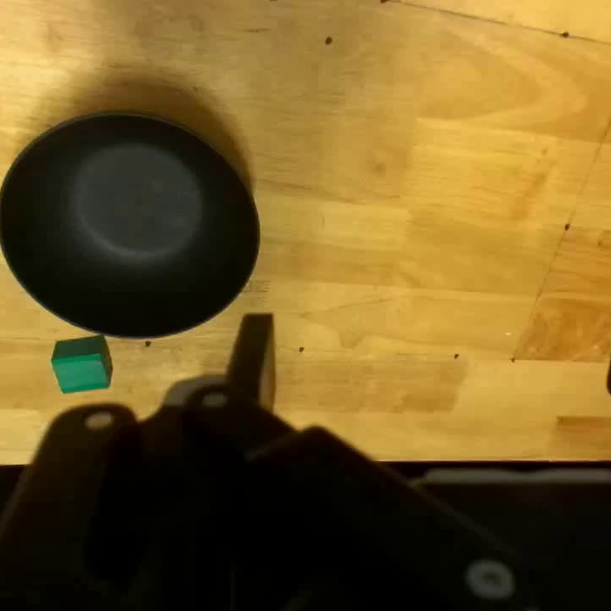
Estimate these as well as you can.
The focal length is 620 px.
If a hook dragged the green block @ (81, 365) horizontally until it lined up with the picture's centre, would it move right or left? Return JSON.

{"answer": "right"}

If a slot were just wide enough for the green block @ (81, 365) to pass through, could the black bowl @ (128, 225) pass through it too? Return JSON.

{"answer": "no"}

